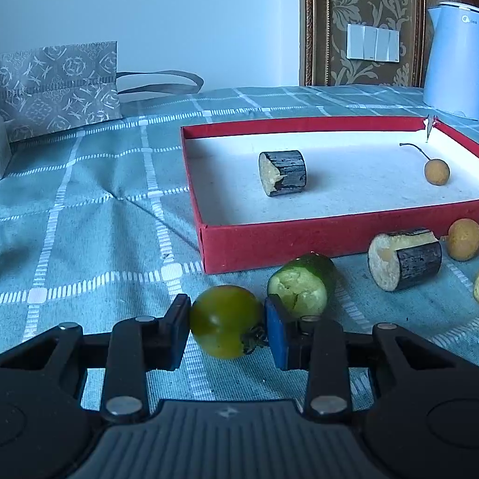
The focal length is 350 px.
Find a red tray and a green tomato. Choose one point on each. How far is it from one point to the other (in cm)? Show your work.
Red tray: at (269, 254), depth: about 20.0 cm
Green tomato: at (224, 321), depth: about 13.2 cm
Offset in the image plane: about 3.2 cm
Depth offset = 20.0 - 13.2 = 6.8 cm
Straight-line distance = sqrt(offset in the image plane^2 + depth offset^2) = sqrt(3.2^2 + 6.8^2) = 7.5 cm
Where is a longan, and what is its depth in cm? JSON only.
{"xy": [437, 172], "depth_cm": 29.0}
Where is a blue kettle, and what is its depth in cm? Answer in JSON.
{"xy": [465, 62], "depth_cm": 50.9}
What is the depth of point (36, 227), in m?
0.250
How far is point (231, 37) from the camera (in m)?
0.712
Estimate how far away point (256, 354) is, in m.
0.157
